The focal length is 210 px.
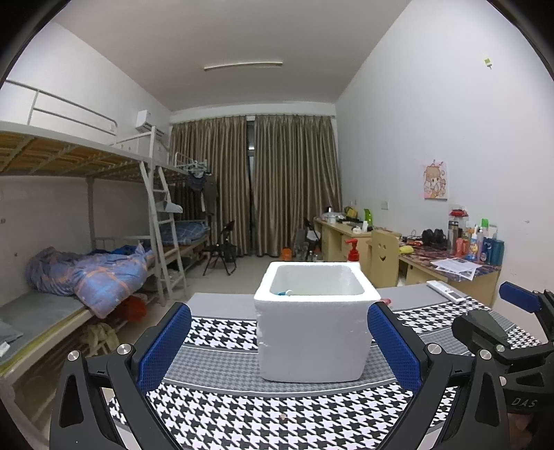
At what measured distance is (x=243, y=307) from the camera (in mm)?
574

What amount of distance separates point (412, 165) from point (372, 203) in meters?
1.001

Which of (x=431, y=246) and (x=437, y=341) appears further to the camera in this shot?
(x=431, y=246)

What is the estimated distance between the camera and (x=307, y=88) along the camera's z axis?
313.2 cm

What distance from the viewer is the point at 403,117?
1.616 m

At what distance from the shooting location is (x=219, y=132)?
3665mm

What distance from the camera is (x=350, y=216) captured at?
3.095 m

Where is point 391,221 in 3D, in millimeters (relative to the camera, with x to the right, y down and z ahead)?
(1273, -226, 2169)

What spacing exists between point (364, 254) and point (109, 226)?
10.080 ft

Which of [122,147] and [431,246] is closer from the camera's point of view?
[431,246]

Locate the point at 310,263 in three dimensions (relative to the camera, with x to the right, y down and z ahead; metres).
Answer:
(0.065, 0.046, 0.430)

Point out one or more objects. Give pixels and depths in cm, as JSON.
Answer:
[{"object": "white foam box", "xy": [313, 332], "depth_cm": 27.3}, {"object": "houndstooth cloth", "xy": [242, 412], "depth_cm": 23.2}]

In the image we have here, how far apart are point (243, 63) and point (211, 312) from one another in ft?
10.714

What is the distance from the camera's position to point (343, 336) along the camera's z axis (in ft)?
0.886

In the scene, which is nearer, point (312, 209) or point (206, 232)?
point (206, 232)

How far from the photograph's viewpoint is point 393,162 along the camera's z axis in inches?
78.83

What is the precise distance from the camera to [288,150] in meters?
3.781

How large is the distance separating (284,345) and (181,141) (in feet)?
14.681
